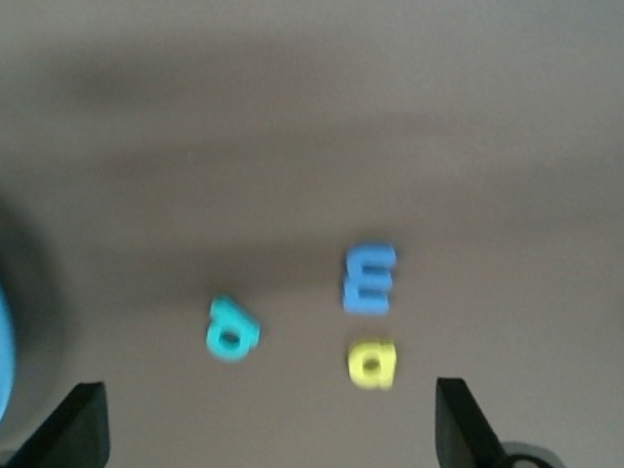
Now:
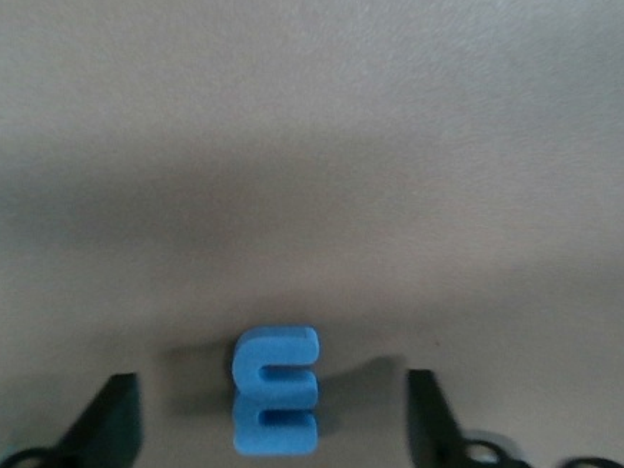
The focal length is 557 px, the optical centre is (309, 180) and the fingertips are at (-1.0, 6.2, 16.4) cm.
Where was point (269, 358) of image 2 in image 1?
[366, 262]
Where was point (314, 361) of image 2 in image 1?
[392, 265]
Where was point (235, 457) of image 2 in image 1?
[340, 314]
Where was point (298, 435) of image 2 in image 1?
[378, 304]
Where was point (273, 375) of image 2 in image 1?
[367, 272]
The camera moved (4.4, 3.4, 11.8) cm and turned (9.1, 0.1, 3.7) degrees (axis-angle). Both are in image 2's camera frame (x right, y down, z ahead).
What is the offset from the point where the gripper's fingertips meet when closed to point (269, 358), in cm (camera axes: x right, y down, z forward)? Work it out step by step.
Same point in image 1: (366, 262)
Lens distortion: small
With the camera's turn undone = (366, 262) rotated by (-9.1, -0.1, -3.7) degrees = (375, 351)
Parallax in x = 375 - 269 = 106 px
Pixels from centre = 375 - 309 = 66 px
Depth = (focal length · move right - pixels from centre · move ahead) / parallax = (557 · 4.4 - 66 · 11.8) / 106 = (2450.8 - 778.8) / 106 = 1672 / 106 = 15.8 cm
Right of the camera = (x - centre x) · depth / focal length = (269 - 309) · 15.8 / 557 = -1.1 cm
Down from the camera = (y - centre y) · depth / focal length = (358 - 180) · 15.8 / 557 = 5.0 cm
From the fingertips = (right, down, depth) - fingertips = (-1.1, 5.0, 15.8) - (-1.0, 6.2, 16.4) = (-0.1, -1.2, -0.6) cm
Would closing now pinch that exact spot? maybe
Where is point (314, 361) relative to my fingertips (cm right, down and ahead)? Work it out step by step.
Same point in image 1: (392, 265)
Lens distortion: small
With the camera's turn undone = (392, 265) rotated by (-9.1, -0.1, -3.7) degrees = (403, 353)
Parallax in x = 403 - 314 = 89 px
Pixels from centre = 403 - 309 = 94 px
Depth = (focal length · move right - pixels from centre · move ahead) / parallax = (557 · 4.4 - 94 · 11.8) / 89 = (2450.8 - 1109.2) / 89 = 1341.6 / 89 = 15.1 cm
Right of the camera = (x - centre x) · depth / focal length = (314 - 309) · 15.1 / 557 = 0.1 cm
Down from the camera = (y - centre y) · depth / focal length = (361 - 180) · 15.1 / 557 = 4.9 cm
From the fingertips = (right, down, depth) - fingertips = (0.1, 4.9, 15.1) - (-1.0, 6.2, 16.4) = (1.1, -1.3, -1.3) cm
Would closing now pinch that exact spot? maybe
